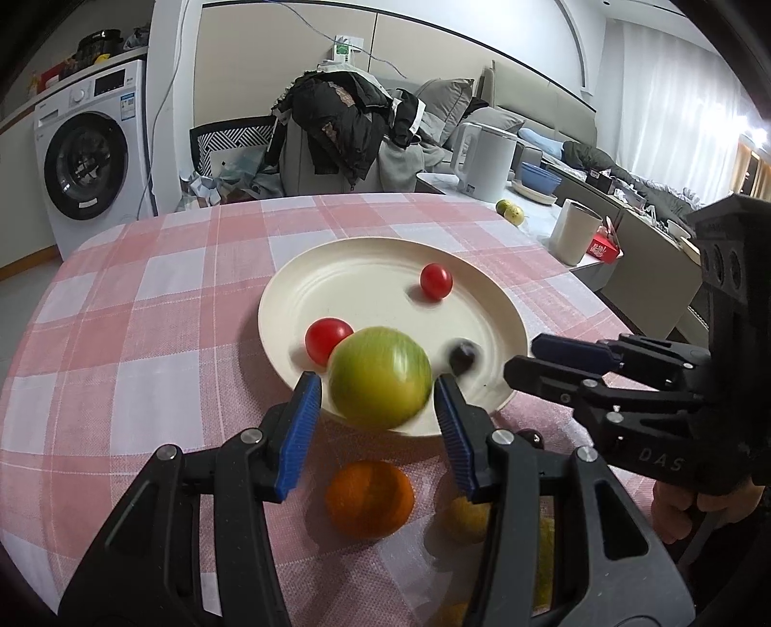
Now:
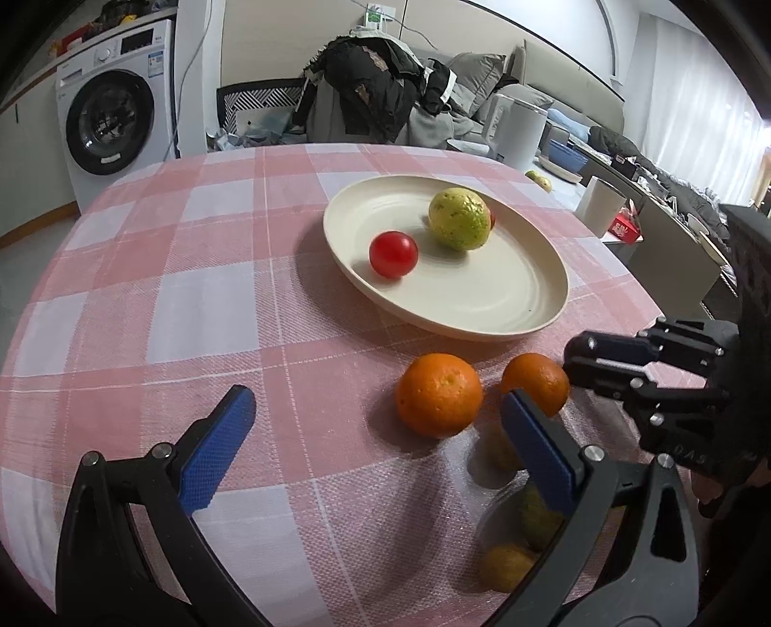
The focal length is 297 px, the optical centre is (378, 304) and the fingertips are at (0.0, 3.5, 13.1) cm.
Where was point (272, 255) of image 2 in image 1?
[217, 343]
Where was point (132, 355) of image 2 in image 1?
[98, 444]
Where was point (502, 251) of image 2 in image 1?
[458, 313]
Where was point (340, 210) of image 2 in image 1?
[279, 291]
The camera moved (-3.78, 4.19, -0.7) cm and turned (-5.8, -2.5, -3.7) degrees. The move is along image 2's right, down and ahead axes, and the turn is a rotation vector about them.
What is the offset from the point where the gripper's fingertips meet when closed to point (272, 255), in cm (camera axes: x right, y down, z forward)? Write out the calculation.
Same point in image 1: (217, 343)
Lens distortion: too large to triangulate
Depth ≈ 23.6 cm
Right of the camera ≈ -8.8 cm
Down from the camera ≈ -4.0 cm
From the fingertips = (right, down, depth) − fingertips = (-8.8, -4.0, 23.6) − (0.0, 3.5, 13.1) = (-8.8, -7.5, 10.5) cm
Between the fingers? no
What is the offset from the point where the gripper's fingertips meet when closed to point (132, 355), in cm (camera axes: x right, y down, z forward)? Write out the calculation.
Same point in image 1: (98, 444)
Lens distortion: too large to triangulate
Depth ≈ 14.9 cm
Right of the camera ≈ -16.8 cm
Down from the camera ≈ 3.5 cm
From the fingertips = (right, down, depth) − fingertips = (-16.8, 3.5, 14.9) − (0.0, 3.5, 13.1) = (-16.8, 0.0, 1.8) cm
Between the fingers? no
